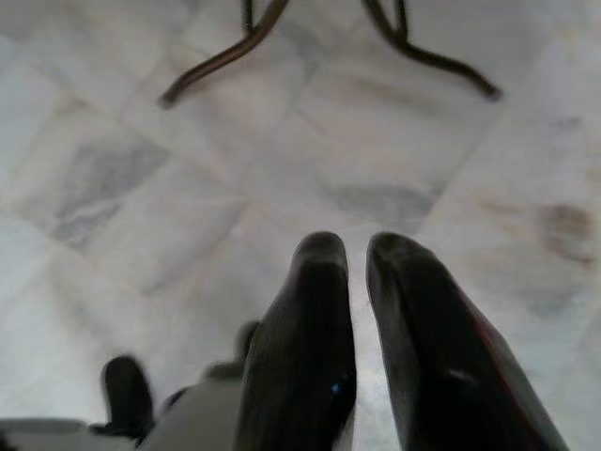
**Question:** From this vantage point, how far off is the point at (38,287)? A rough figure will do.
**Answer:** 68 cm

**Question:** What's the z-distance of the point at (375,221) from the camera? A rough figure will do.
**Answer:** 68 cm

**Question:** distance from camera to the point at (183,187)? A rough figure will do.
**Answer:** 71 cm

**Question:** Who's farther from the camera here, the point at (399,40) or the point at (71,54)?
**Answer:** the point at (71,54)

